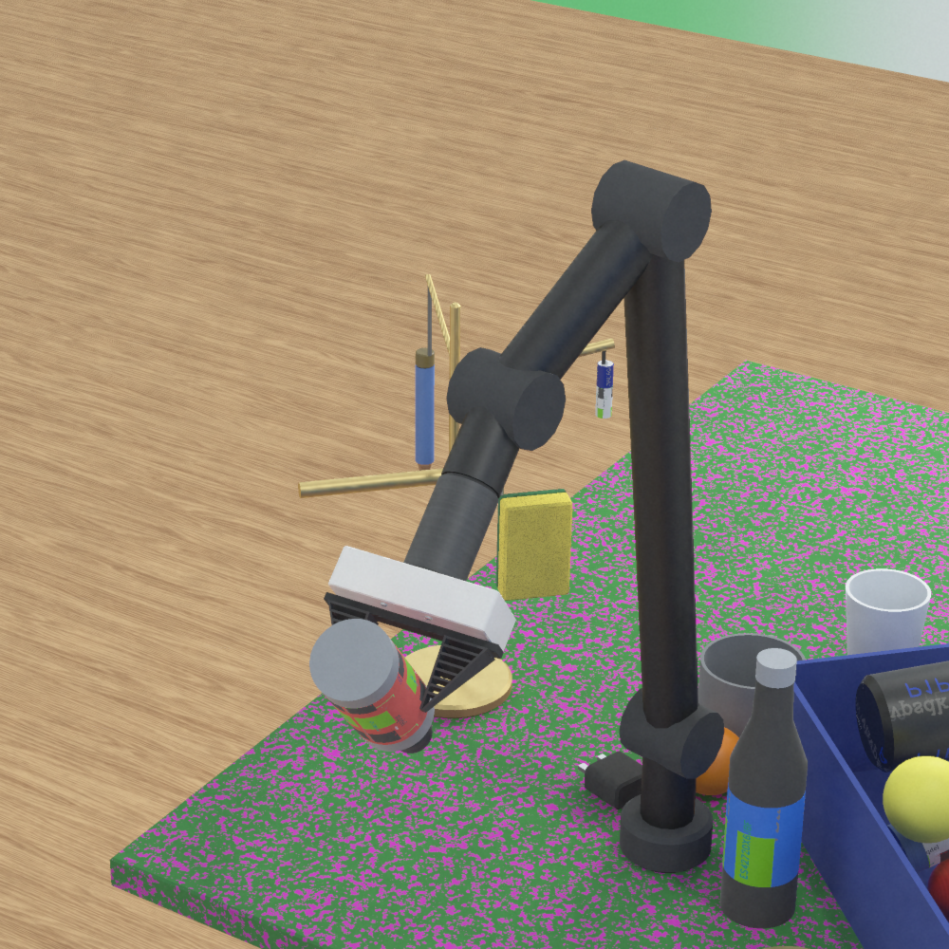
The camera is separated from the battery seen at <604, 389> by two hundred twenty centimetres.
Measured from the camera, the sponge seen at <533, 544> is two hundred four centimetres away.
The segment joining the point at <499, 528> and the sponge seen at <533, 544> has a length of three centimetres.
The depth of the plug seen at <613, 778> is two hundred fourteen centimetres.
